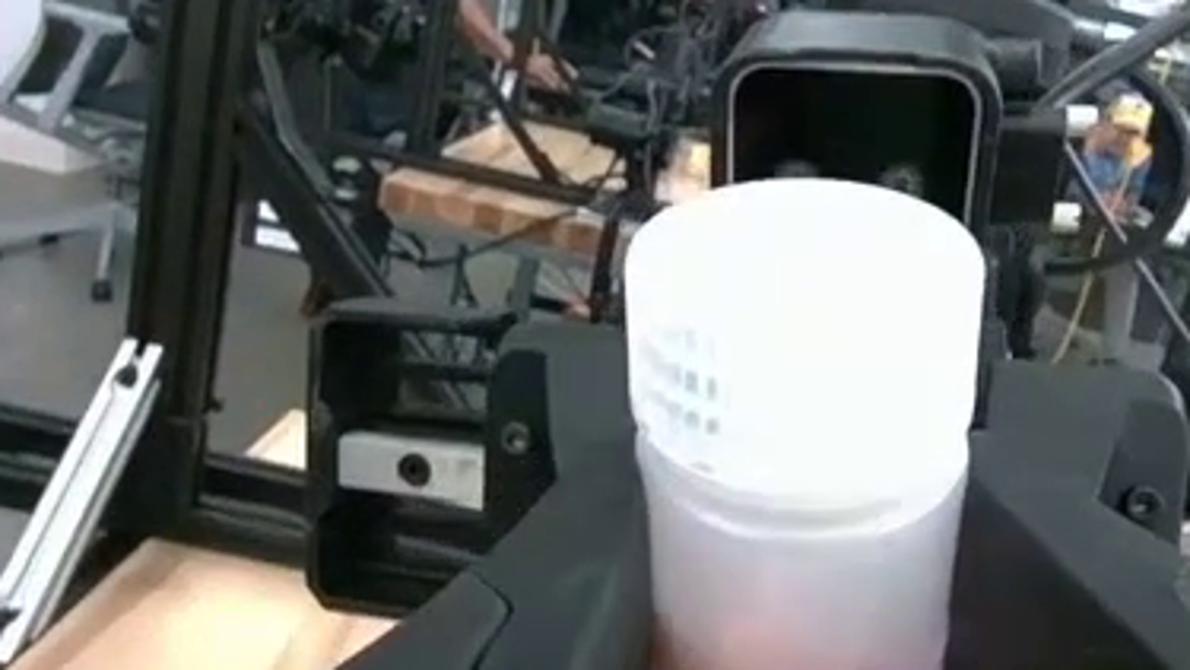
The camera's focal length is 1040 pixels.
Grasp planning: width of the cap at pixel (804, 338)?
The cap at pixel (804, 338): about 2.9 centimetres.
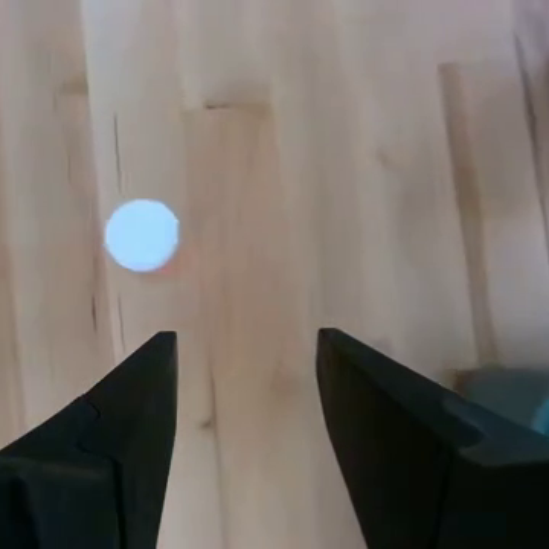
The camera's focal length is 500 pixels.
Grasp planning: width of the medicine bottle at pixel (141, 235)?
The medicine bottle at pixel (141, 235): about 2.6 centimetres.
